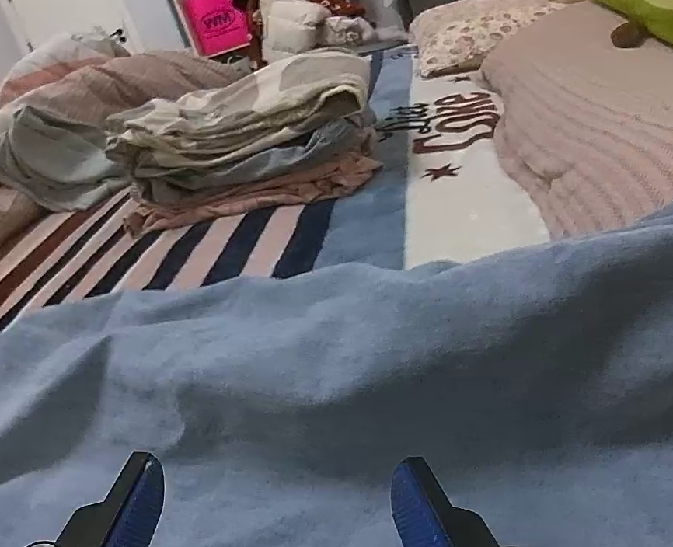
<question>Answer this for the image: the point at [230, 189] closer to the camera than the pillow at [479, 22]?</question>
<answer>Yep</answer>
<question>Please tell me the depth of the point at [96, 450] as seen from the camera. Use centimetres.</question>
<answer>Roughly 19.0 cm</answer>
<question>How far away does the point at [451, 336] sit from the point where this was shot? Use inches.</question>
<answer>Roughly 5.7 in</answer>
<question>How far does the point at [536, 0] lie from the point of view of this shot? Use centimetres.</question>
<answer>Roughly 97.2 cm</answer>
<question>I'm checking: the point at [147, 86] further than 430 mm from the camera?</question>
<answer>Yep</answer>
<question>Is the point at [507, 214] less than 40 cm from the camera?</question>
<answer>Yep</answer>
